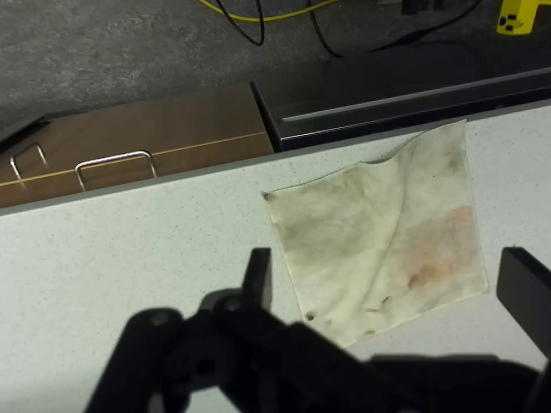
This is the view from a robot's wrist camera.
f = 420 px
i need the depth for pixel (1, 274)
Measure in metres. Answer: Close to 0.554 metres.
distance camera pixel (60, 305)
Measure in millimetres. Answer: 582 millimetres from the camera.
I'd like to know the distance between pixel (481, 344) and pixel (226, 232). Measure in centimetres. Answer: Somewhere around 47.7 centimetres.
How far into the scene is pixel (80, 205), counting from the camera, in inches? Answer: It's about 20.7 inches away.
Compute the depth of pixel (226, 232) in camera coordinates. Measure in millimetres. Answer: About 560 millimetres from the camera.
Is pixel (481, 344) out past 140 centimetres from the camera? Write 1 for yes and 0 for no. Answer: 0
